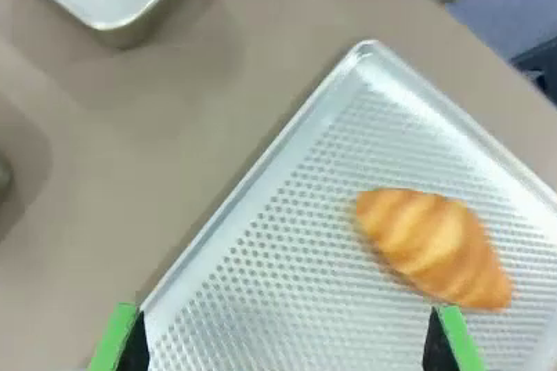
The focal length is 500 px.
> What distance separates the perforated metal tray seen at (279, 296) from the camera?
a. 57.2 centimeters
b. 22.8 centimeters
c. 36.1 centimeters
c. 36.1 centimeters
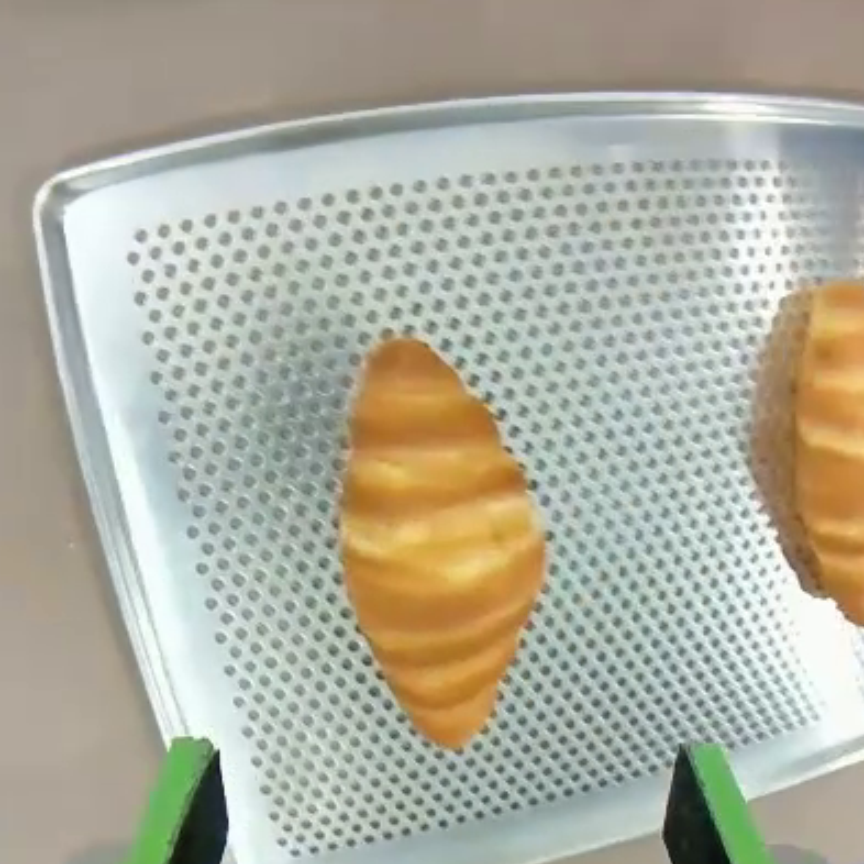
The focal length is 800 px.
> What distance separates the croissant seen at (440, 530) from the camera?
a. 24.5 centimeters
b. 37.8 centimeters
a. 24.5 centimeters
